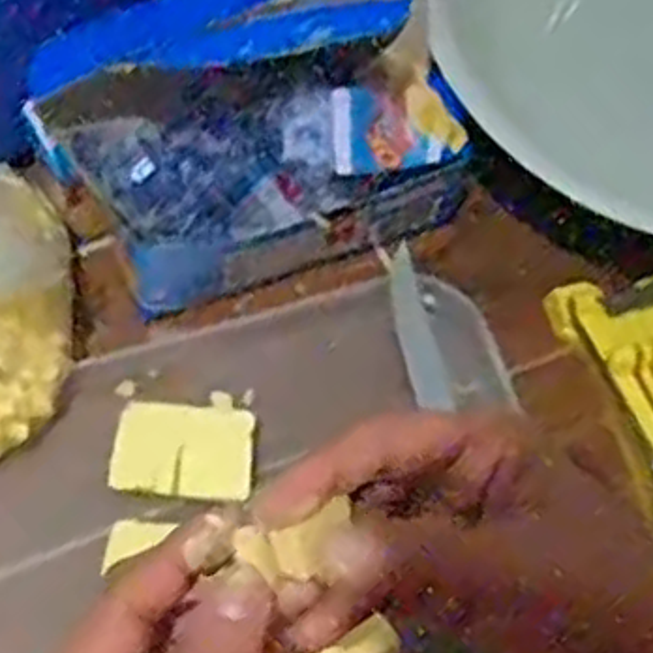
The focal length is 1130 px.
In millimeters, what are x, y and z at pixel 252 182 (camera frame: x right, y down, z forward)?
(-36, -69, 552)

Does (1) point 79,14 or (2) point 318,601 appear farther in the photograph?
(1) point 79,14

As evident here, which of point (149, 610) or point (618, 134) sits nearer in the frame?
point (149, 610)

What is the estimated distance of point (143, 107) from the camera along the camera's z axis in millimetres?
532

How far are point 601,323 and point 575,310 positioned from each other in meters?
0.016

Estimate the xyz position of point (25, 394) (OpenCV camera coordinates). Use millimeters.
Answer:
(-143, 32, 528)

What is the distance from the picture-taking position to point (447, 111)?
571mm

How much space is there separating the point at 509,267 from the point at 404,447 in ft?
1.001

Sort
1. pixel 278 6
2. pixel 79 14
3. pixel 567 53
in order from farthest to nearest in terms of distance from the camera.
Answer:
pixel 567 53 → pixel 79 14 → pixel 278 6

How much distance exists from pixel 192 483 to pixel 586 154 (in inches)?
19.26

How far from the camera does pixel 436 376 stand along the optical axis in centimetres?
58.5

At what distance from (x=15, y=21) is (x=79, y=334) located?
0.529 feet

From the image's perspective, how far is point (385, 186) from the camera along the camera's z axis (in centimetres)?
55.8

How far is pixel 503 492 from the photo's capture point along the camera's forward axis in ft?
1.070

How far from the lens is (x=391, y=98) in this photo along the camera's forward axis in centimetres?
55.8

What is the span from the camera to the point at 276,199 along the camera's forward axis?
1.826 ft

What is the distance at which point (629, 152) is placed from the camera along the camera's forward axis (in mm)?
873

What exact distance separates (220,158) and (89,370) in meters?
0.123

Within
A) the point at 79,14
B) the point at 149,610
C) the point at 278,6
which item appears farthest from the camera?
the point at 79,14

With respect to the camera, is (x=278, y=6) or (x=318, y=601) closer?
(x=318, y=601)

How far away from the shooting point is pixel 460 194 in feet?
2.012

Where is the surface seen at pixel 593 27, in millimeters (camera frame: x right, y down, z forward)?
(187, -208, 827)

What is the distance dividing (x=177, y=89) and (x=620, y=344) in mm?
249
